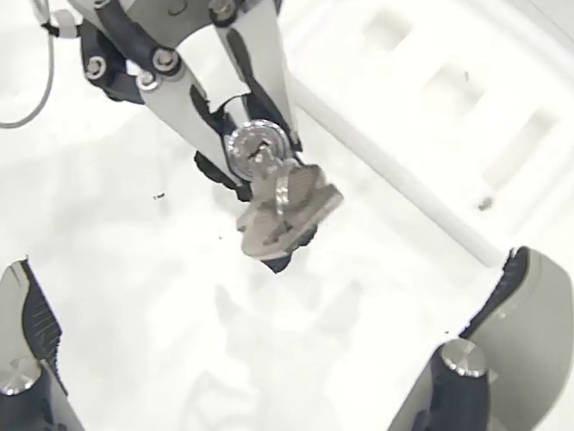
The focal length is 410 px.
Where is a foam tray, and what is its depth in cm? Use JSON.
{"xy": [492, 84], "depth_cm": 40.1}
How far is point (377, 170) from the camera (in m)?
0.42
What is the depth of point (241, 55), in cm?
14.5
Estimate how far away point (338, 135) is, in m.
0.42
